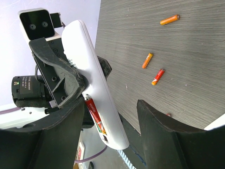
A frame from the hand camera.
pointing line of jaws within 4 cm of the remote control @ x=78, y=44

No

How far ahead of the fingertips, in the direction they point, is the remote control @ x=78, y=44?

I'd say 2.5 cm.

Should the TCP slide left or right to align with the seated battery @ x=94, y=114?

Left!

